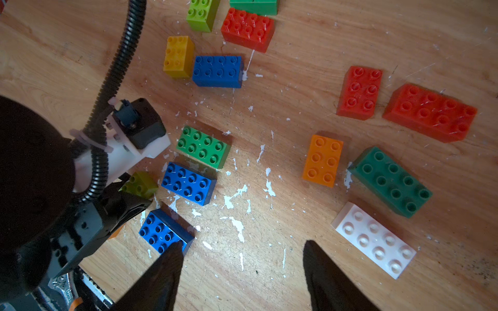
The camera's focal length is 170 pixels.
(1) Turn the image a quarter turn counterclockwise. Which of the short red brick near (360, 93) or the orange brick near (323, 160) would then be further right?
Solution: the orange brick
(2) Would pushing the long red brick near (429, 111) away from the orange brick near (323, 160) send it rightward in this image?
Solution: yes
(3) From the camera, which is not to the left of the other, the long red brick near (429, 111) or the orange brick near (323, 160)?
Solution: the long red brick
